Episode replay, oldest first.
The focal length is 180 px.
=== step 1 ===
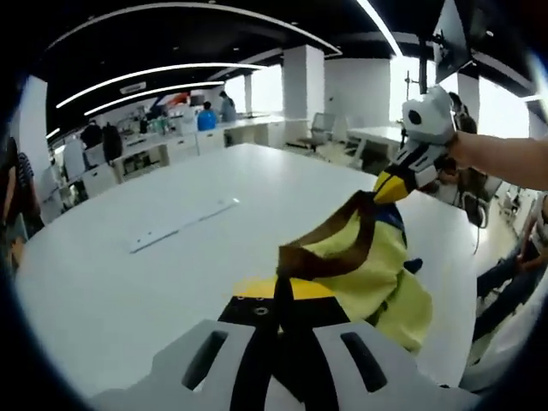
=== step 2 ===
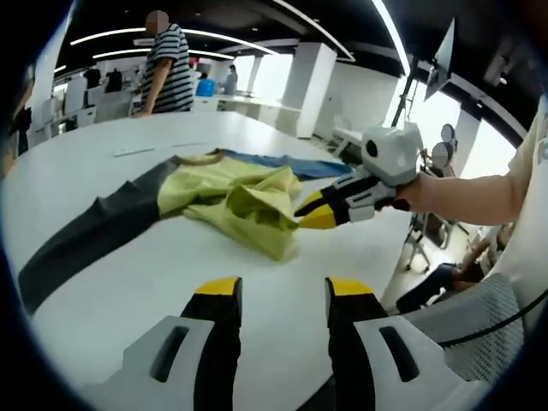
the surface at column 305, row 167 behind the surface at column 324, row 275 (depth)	290 mm
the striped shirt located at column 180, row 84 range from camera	794 mm
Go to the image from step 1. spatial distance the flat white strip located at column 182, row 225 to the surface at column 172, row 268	131 mm
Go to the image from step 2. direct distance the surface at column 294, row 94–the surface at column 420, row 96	2901 mm
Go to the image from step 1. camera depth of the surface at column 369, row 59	2941 mm
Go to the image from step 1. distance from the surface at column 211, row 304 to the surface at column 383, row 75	4809 mm
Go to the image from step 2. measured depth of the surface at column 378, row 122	3593 mm
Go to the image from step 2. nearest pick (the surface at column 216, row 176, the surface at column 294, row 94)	the surface at column 216, row 176
